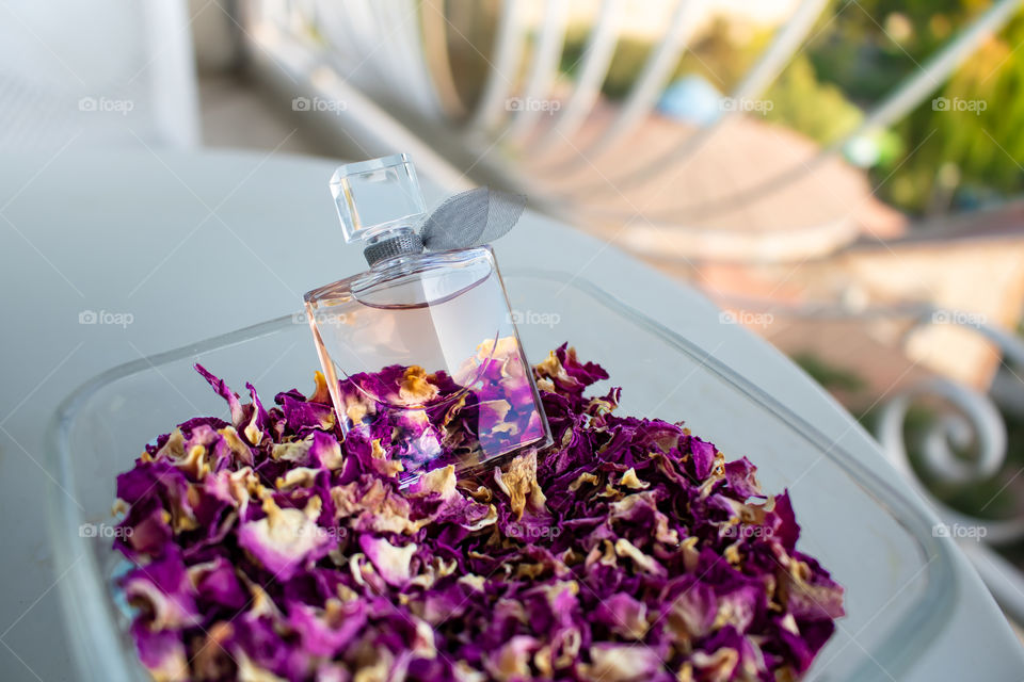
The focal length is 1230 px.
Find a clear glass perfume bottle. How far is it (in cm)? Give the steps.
Pixel: (419, 334)
Edge pixels: (349, 164), (477, 465)
Span in pixels = sqrt((477 - 349)^2 + (465 - 164)^2) = 327 px
Physical span: about 5.3 cm
Depth = focal length * physical span / span in pixels = 1230 * 5.3 / 327 = 19.9 cm
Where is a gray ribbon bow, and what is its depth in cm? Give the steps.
Pixel: (457, 224)
Edge pixels: (365, 256), (525, 200)
Span in pixels = sqrt((525 - 365)^2 + (256 - 200)^2) = 170 px
Physical span: about 2.9 cm
Depth = focal length * physical span / span in pixels = 1230 * 2.9 / 170 = 21.0 cm
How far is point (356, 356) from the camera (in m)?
0.200
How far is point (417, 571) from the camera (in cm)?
17.5
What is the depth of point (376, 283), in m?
0.201
